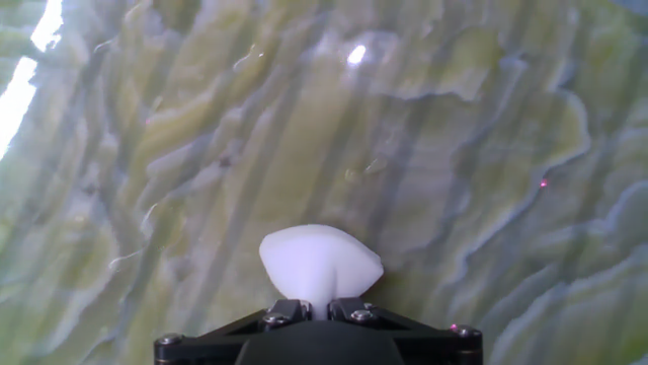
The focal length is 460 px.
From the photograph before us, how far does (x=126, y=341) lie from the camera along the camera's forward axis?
24.5 cm

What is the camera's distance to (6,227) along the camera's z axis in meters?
0.247
